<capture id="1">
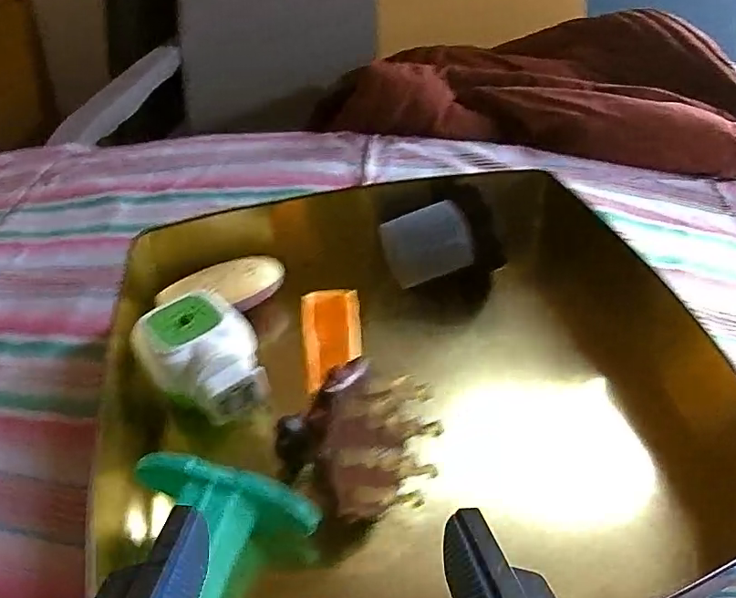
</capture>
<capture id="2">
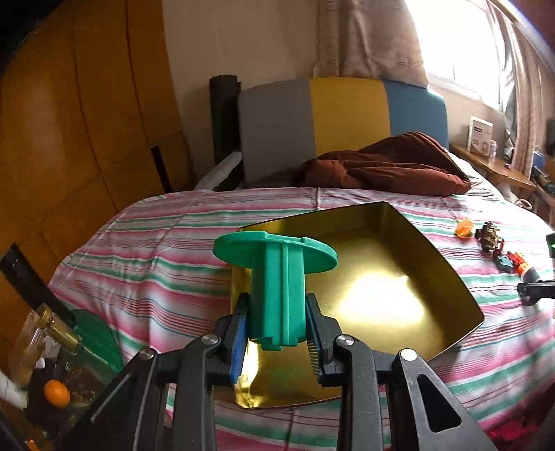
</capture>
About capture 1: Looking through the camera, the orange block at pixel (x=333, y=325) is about 28.3 cm away.
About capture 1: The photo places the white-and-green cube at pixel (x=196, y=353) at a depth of 24.3 cm.
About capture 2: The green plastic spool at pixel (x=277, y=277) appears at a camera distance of 10.3 cm.
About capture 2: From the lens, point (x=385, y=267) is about 30.0 cm away.
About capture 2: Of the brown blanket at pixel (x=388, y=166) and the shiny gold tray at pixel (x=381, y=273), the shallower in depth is the shiny gold tray.
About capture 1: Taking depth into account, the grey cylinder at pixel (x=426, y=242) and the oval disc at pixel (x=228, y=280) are 11.6 cm apart.
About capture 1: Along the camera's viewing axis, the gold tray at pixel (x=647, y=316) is 28.6 cm out.
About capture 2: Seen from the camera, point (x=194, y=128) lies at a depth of 124.6 cm.
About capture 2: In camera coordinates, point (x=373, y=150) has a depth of 67.5 cm.
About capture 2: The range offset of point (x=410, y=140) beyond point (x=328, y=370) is 49.8 cm.
